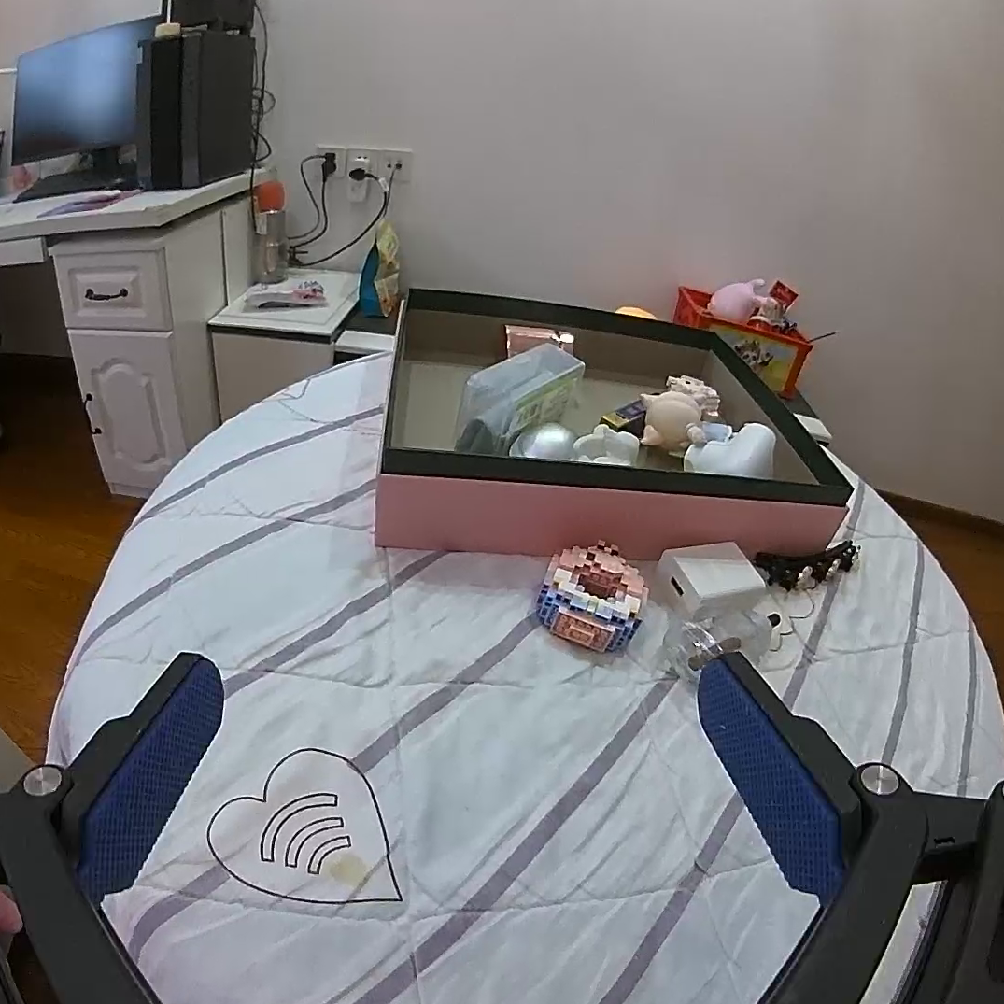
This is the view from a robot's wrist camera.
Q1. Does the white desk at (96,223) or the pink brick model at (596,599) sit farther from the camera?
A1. The white desk

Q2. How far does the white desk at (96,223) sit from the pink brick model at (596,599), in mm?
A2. Roughly 1144 mm

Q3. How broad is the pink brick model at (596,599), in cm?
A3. Roughly 4.9 cm

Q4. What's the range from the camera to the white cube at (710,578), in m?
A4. Roughly 0.275 m

